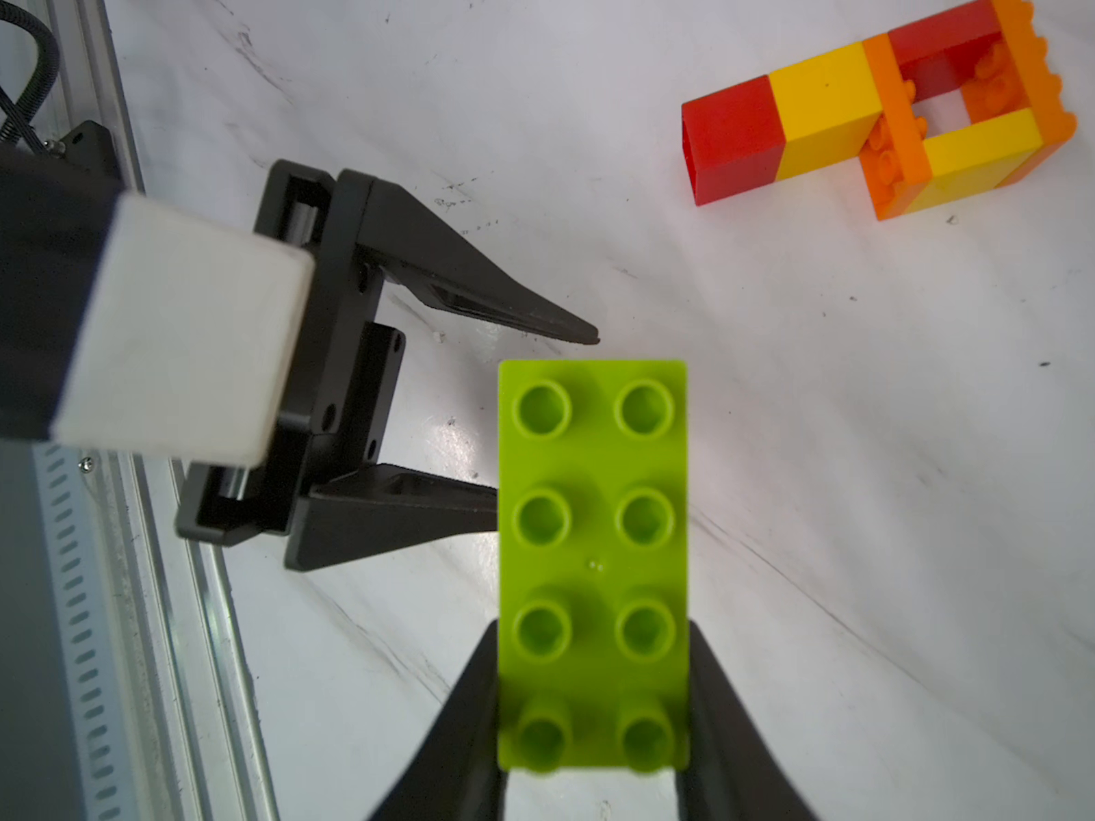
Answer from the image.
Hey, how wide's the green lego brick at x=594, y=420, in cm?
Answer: 3.1 centimetres.
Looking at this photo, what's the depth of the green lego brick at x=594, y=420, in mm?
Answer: 77 millimetres.
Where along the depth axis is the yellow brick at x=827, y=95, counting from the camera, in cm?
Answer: 19.4 centimetres.
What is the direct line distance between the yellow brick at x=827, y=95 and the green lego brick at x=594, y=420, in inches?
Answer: 7.7 inches.
